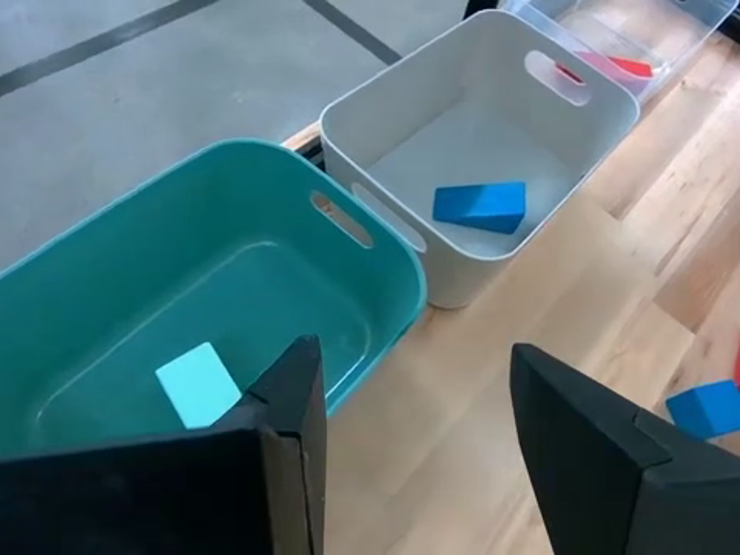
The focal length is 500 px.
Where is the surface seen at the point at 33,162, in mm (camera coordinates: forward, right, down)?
(1388, -887, -304)

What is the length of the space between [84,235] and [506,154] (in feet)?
0.981

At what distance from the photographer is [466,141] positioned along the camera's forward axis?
0.398 m

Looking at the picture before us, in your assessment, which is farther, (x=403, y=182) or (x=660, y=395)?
(x=403, y=182)

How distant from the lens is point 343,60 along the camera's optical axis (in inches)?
67.76

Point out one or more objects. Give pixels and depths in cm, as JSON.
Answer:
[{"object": "teal bin", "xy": [116, 293], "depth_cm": 28.0}]

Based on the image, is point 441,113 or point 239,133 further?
point 239,133

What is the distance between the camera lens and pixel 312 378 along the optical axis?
0.259 ft

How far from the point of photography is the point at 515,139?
399mm

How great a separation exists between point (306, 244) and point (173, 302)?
8.6 cm

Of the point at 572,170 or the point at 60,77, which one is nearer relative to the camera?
the point at 572,170

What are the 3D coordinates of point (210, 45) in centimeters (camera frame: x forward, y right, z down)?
(168.5, -52.1, -76.2)

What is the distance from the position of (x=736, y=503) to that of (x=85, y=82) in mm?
1835

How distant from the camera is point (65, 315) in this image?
26.2cm

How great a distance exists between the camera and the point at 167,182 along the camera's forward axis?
0.873 ft

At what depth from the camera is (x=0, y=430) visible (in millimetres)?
250

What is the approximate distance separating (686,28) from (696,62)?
5.8cm

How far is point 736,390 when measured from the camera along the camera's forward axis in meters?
0.287
